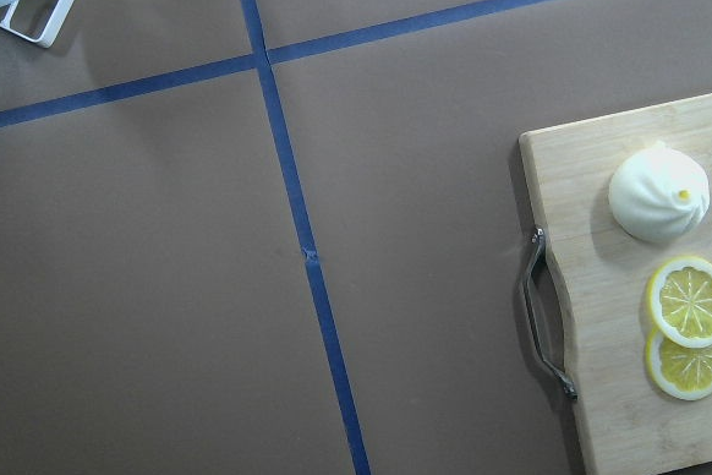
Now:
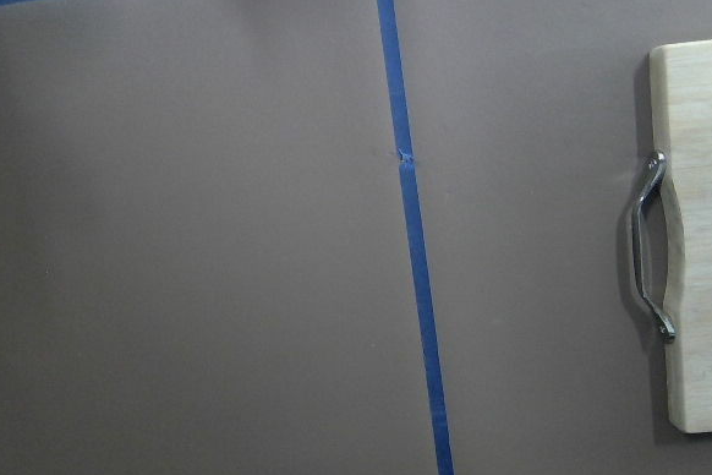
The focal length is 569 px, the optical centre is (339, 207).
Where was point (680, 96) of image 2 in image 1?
[549, 175]
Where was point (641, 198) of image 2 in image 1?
[529, 270]
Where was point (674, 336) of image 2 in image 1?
[576, 395]
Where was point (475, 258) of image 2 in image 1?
[386, 343]
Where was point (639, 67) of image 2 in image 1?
[511, 152]
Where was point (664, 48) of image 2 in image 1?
[529, 134]
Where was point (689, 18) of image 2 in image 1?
[549, 105]
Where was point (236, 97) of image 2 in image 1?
[143, 214]
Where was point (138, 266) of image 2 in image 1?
[59, 388]
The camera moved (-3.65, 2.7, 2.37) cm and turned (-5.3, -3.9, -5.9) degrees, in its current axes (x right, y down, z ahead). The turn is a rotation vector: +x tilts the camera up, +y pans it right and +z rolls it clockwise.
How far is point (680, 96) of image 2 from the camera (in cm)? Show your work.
Match in image 1: (549, 175)
Lens distortion: small
With the camera's turn undone = (549, 175) rotated by (5.3, 3.9, 5.9) degrees = (601, 145)
Parallax in x = 601 - 680 = -79 px
Pixels from centre = 601 - 339 = 262 px
Depth = (focal length × move right - pixels from centre × move ahead) / parallax = (569 × (-3.65) - 262 × 2.37) / (-79) = (-2076.85 - 620.94) / (-79) = -2697.79 / (-79) = 34.1 cm
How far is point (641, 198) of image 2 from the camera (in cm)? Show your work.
Match in image 1: (529, 270)
Lens distortion: small
With the camera's turn undone = (529, 270) rotated by (5.3, 3.9, 5.9) degrees = (566, 240)
Parallax in x = 566 - 641 = -75 px
Pixels from centre = 566 - 339 = 227 px
Depth = (focal length × move right - pixels from centre × move ahead) / parallax = (569 × (-3.65) - 227 × 2.37) / (-75) = (-2076.85 - 537.99) / (-75) = -2614.84 / (-75) = 34.9 cm
